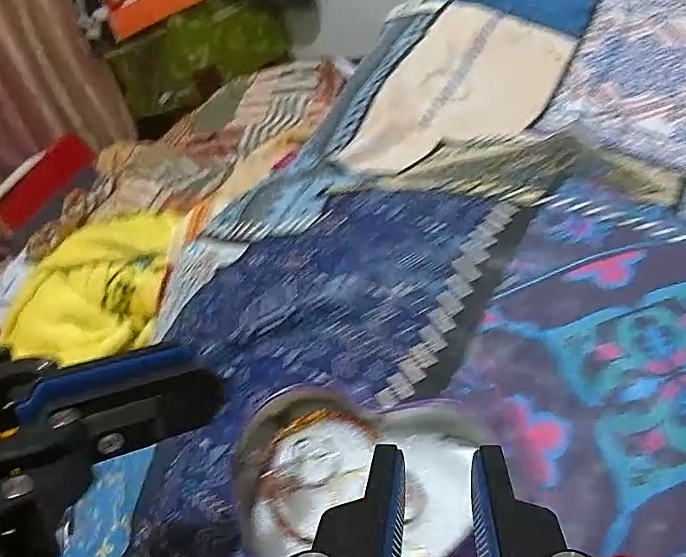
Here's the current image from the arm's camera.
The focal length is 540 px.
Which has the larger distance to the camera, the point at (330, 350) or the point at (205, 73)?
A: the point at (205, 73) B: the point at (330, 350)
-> A
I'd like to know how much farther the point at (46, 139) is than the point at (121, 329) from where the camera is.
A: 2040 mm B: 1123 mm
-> B
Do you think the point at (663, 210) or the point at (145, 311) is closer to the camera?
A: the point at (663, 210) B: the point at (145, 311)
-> A
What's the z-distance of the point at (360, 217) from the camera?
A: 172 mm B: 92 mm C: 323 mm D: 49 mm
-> C
